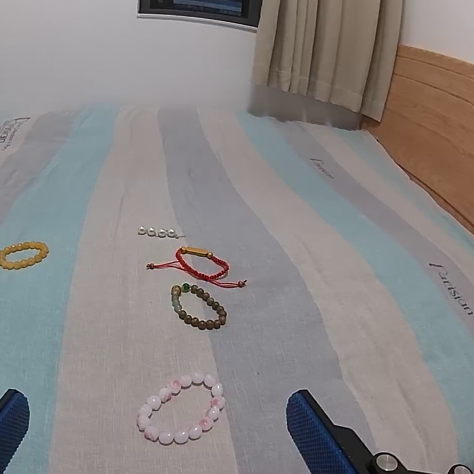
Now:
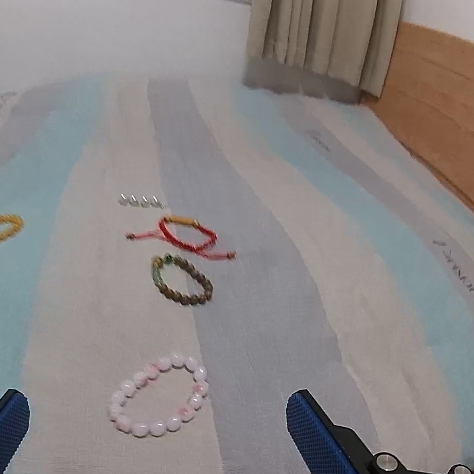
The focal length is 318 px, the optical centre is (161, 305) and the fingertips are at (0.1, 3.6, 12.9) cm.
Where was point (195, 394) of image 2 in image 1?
[213, 407]
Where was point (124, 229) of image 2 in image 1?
[144, 259]
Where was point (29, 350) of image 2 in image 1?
[61, 368]
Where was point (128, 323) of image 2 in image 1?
[152, 345]
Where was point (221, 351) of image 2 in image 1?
[234, 370]
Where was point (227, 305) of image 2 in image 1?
[239, 330]
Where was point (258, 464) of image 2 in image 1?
[268, 468]
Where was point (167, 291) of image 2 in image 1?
[185, 316]
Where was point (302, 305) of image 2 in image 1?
[306, 328]
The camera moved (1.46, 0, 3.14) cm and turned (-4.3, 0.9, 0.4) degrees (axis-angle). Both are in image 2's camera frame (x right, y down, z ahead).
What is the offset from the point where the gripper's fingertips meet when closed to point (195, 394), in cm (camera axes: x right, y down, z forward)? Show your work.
Match in image 1: (213, 407)
Lens distortion: too large to triangulate
Depth by eye ~ 23.0 cm
Right of the camera ~ 2.5 cm
Down from the camera ~ 6.6 cm
From the fingertips = (right, down, depth) - fingertips = (2.5, 6.6, 23.0) - (0.1, 3.6, 12.9) = (2.4, 3.0, 10.1) cm
If I closed now, would that point be between the fingertips? no
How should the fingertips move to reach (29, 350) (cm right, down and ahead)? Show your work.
Match in image 1: (61, 368)
Lens distortion: too large to triangulate
Depth by eye ~ 24.8 cm
Right of the camera ~ -11.0 cm
Down from the camera ~ 3.7 cm
From the fingertips = (right, down, depth) - fingertips = (-11.0, 3.7, 24.8) - (0.1, 3.6, 12.9) = (-11.1, 0.1, 11.9) cm
If I closed now, would that point be between the fingertips? no
